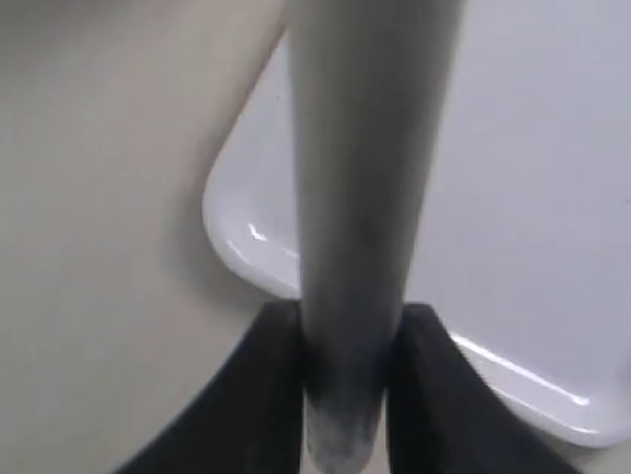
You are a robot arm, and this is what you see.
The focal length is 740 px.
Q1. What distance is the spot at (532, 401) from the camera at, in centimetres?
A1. Approximately 29.2 cm

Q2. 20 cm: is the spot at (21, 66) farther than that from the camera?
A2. Yep

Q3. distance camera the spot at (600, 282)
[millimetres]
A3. Approximately 292 mm

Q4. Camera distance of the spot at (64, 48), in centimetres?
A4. Approximately 28.5 cm

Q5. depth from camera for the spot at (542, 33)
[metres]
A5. Approximately 0.285 m

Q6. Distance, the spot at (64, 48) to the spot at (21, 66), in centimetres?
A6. Approximately 1.7 cm

